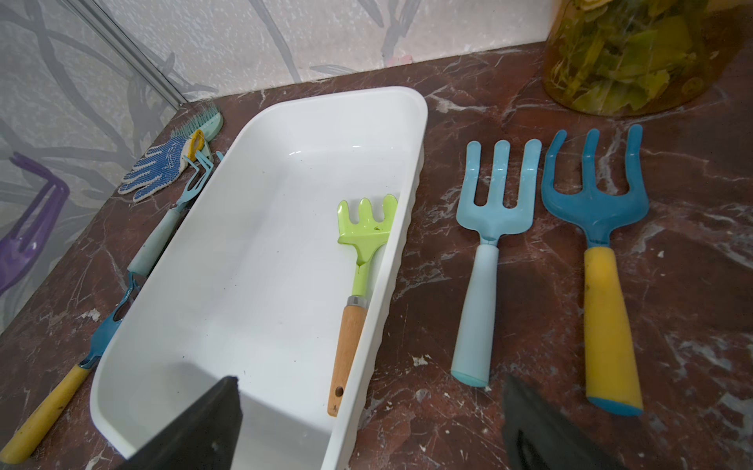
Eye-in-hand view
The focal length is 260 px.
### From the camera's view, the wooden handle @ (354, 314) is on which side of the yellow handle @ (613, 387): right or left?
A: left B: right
A: left

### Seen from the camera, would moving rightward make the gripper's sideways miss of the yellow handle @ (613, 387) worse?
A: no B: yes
A: no

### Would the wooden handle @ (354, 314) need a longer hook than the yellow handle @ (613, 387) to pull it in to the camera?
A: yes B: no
A: yes

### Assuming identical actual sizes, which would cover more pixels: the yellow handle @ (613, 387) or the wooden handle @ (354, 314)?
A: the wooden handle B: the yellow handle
B: the yellow handle

